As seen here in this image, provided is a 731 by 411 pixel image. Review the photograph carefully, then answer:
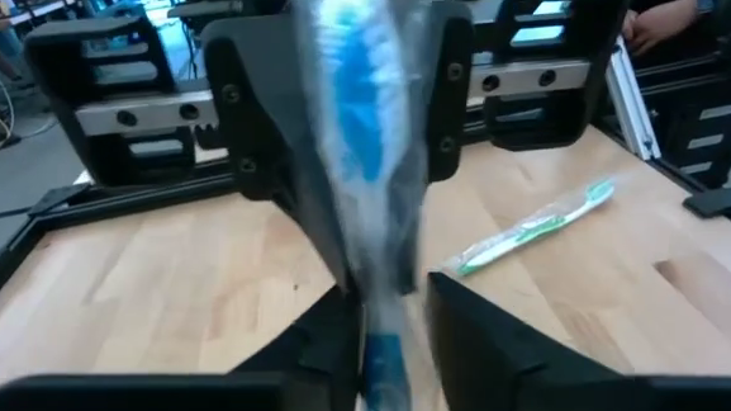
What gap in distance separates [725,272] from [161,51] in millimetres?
398

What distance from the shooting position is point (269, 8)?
132mm

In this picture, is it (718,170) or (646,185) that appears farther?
(718,170)

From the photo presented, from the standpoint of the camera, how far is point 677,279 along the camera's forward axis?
0.316 metres

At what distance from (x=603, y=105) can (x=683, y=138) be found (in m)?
0.144

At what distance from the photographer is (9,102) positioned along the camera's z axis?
3800mm

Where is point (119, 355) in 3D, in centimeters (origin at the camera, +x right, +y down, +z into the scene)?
(-20.8, 12.7, 33.6)

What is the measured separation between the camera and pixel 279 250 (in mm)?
416

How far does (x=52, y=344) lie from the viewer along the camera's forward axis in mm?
356

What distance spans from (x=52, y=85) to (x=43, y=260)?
45.8 cm

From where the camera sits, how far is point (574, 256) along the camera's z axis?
0.351 m

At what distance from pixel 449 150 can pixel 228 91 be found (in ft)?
0.240

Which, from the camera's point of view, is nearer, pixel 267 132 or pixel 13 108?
pixel 267 132

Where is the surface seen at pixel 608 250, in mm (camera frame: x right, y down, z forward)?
(206, 38, 350)

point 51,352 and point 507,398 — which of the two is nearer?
point 507,398

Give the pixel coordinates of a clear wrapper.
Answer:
[357,97]

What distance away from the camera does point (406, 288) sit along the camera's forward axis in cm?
8.7

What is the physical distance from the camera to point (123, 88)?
134mm
